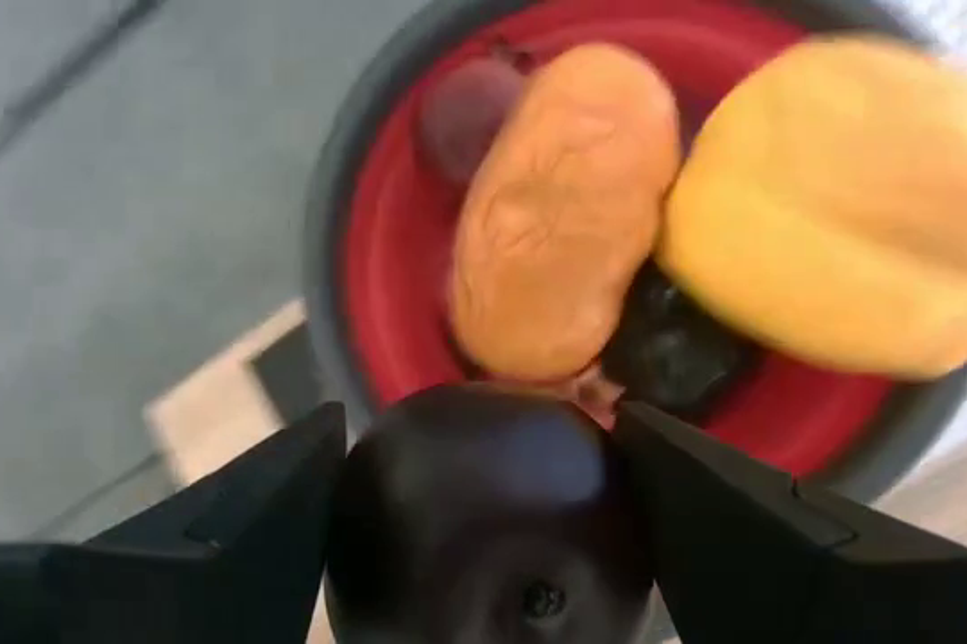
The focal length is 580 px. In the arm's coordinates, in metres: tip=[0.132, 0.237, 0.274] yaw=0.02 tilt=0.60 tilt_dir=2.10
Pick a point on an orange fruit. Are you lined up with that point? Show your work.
Orange fruit: at (564, 204)
Spot straight below the gripper: (491, 429)
Error right in the picture: about 0.012 m
Error up in the picture: about 0.057 m
Picture right, in the arm's axes = (cos(yaw), sin(yaw)) = (cos(0.02), sin(0.02)) = (1.000, 0.020)
Picture up, in the arm's axes = (-sin(yaw), cos(yaw)) = (-0.020, 1.000)
Move = error right * picture right + error up * picture up = 0.012 * (1.000, 0.020) + 0.057 * (-0.020, 1.000) = (0.011, 0.057) m
Target = tip + move = (0.132, 0.237) + (0.011, 0.057) = (0.143, 0.294) m
Distance to move = sqrt(0.011^2 + 0.057^2) = 0.058 m
Lined up (within 0.02 m)? 0.058 >= 0.02, so no
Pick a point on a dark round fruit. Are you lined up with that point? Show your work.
Dark round fruit: at (486, 519)
Spot straight below the gripper: (491, 429)
Error right in the picture: about 0.005 m
Error up in the picture: about -0.012 m
Picture right, in the arm's axes = (cos(yaw), sin(yaw)) = (cos(0.02), sin(0.02)) = (1.000, 0.020)
Picture up, in the arm's axes = (-sin(yaw), cos(yaw)) = (-0.020, 1.000)
Move = error right * picture right + error up * picture up = 0.005 * (1.000, 0.020) + (-0.012) * (-0.020, 1.000) = (0.005, -0.012) m
Target = tip + move = (0.132, 0.237) + (0.005, -0.012) = (0.137, 0.225) m
Distance to move = sqrt(0.005^2 + (-0.012)^2) = 0.013 m
Lined up (within 0.02 m)? 0.013 < 0.02, so yes
